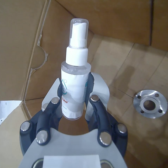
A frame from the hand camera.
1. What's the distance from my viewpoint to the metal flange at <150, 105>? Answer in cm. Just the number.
16.3
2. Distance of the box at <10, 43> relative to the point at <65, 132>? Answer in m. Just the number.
0.196
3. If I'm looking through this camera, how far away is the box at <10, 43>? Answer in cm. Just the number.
12.5
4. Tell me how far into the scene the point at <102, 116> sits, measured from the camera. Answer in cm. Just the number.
7.3
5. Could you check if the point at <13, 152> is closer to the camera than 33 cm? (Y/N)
Y.
